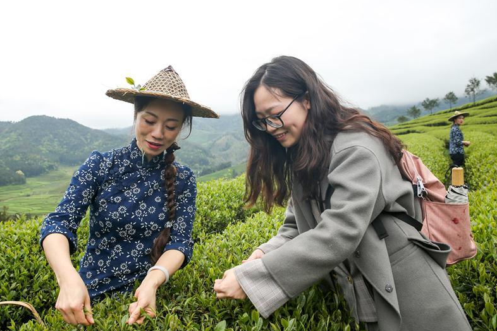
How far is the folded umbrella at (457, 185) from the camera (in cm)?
155.9
